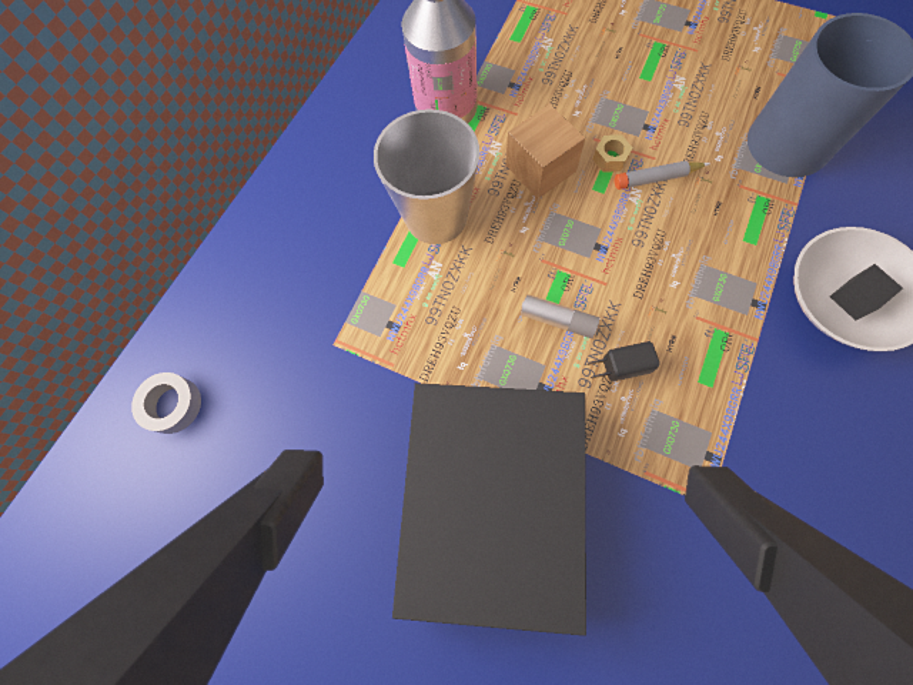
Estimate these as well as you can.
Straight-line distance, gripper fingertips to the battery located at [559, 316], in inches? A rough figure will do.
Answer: The gap is 15 in.
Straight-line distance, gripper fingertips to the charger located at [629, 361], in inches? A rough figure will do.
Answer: The gap is 14 in.
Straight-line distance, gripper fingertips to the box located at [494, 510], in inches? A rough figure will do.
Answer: The gap is 12 in.
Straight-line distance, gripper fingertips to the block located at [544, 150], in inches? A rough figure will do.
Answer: The gap is 17 in.
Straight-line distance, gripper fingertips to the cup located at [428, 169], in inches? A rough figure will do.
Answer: The gap is 18 in.
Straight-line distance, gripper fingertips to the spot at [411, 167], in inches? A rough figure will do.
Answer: The gap is 17 in.
